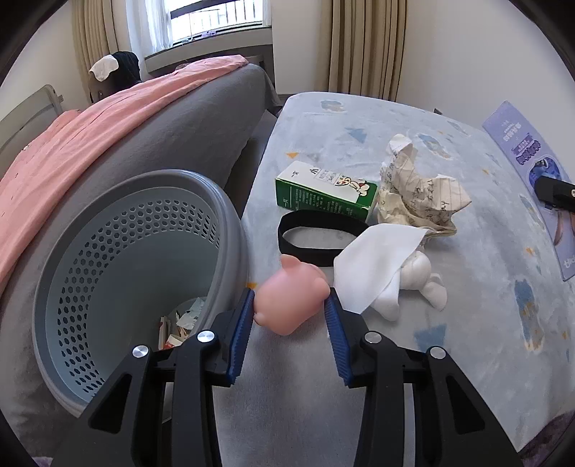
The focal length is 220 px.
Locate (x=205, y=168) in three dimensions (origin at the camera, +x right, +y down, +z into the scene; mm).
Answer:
(-206, -190, 495)

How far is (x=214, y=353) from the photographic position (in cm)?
7.3

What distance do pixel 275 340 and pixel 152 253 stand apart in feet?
0.848

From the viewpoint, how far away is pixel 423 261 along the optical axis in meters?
0.118

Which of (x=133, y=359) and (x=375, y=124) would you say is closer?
(x=133, y=359)

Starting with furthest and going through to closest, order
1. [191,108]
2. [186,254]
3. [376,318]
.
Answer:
[191,108]
[186,254]
[376,318]

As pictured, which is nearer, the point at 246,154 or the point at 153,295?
the point at 153,295

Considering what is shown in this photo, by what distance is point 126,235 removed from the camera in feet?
0.821

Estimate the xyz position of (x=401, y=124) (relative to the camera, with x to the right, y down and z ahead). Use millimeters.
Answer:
(215, -230, 335)

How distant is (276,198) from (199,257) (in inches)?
6.46

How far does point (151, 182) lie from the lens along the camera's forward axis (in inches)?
8.55

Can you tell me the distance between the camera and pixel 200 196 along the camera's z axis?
0.200 metres

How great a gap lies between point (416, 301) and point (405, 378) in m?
0.088

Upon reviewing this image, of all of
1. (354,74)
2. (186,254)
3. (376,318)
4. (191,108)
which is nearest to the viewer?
(376,318)

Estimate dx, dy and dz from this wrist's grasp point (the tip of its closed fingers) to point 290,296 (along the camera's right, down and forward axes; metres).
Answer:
(0.001, -0.009, -0.022)

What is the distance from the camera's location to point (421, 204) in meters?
0.136

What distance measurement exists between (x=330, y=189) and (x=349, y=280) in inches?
2.96

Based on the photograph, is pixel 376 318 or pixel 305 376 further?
pixel 376 318

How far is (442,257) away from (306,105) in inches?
14.69

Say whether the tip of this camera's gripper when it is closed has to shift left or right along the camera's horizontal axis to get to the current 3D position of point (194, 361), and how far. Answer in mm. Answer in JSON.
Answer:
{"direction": "left", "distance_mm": 32}

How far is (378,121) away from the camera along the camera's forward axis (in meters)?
0.334

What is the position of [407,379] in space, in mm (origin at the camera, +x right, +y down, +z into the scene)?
(44, 50, 62)

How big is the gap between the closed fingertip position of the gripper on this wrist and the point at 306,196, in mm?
84

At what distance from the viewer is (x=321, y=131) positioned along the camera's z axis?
0.293m

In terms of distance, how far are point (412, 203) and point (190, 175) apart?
20.1 centimetres

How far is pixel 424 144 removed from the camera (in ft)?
0.940

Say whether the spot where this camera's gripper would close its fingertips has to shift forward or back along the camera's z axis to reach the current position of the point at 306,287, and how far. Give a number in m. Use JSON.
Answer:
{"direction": "back", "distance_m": 0.021}
